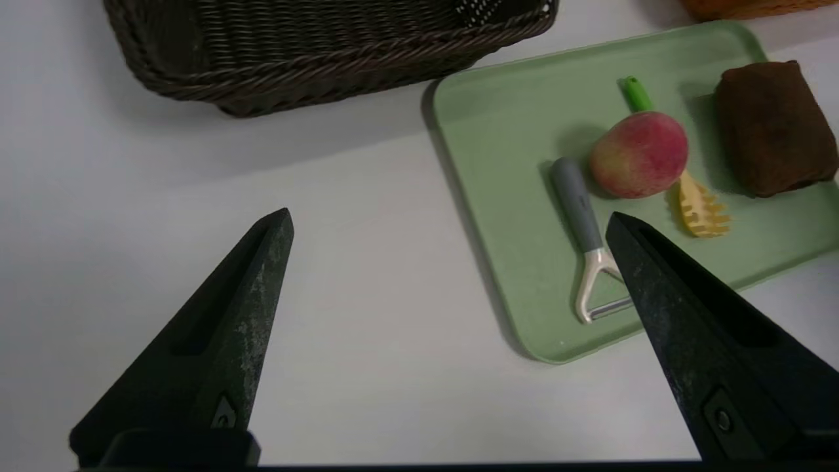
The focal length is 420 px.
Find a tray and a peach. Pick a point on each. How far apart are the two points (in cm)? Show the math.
Tray: pixel (526, 112), depth: about 39.9 cm
Peach: pixel (639, 156), depth: about 33.3 cm
Difference in the image plane: about 9.1 cm
Depth difference = 39.9 - 33.3 = 6.6 cm
Distance = sqrt(difference in the image plane^2 + depth difference^2) = sqrt(9.1^2 + 6.6^2) = 11.2 cm
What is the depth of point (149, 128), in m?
0.341
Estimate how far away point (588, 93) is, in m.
0.416
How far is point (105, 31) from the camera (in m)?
0.356
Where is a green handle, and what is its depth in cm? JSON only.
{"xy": [633, 89], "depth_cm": 41.2}
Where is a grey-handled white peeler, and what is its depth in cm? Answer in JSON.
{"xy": [566, 176], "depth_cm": 36.5}
